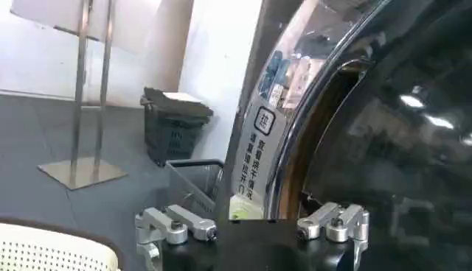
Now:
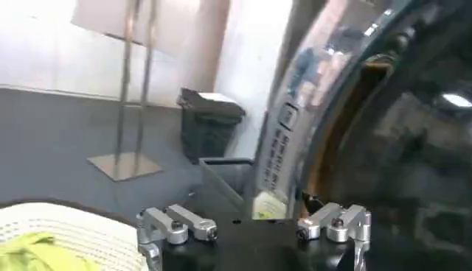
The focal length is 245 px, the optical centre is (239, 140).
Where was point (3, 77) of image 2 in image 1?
out of view
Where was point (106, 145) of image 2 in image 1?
[60, 150]
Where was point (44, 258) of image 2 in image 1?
out of view
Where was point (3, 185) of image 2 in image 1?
out of view
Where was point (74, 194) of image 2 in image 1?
[22, 207]
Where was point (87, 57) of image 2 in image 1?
[34, 53]
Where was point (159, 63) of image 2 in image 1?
[119, 61]
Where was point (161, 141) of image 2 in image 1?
[123, 144]
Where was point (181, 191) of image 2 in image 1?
[147, 196]
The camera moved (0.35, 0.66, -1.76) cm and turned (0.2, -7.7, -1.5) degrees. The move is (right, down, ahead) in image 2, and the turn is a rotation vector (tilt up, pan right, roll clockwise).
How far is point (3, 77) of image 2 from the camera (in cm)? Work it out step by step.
In image 1: out of view, so can't triangulate
Depth by eye ≈ 232.3 cm
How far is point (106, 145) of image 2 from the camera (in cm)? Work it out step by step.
In image 1: (60, 150)
Lens distortion: small
Corrected for the turn = (60, 150) rotated by (-0.2, 7.7, 1.5) degrees = (106, 146)
Parallax in y = 146 − 145 = 1 px, too small to triangulate
Depth by eye ≈ 154.0 cm
